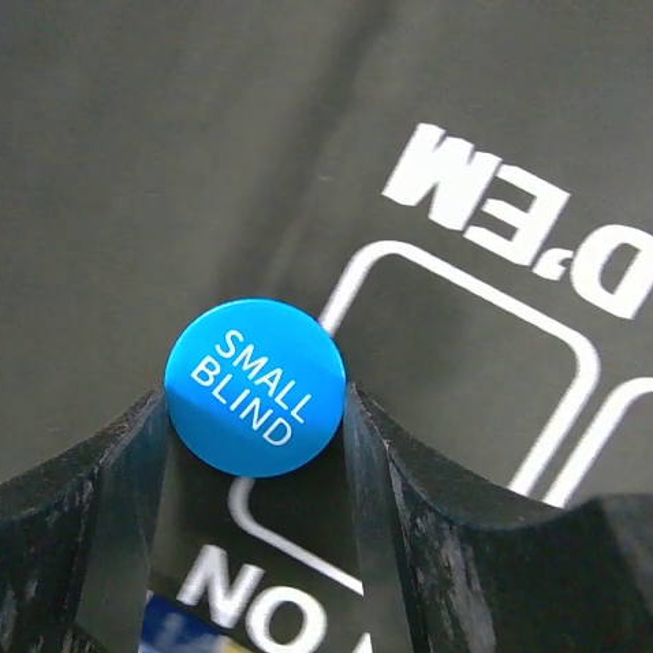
[request] Does the blue button fit in 2 centimeters of space side to side? (yes/no)
[reply] no
[request] What distance separates the blue button from the camera?
[reply] Estimated at 14.2 centimeters.
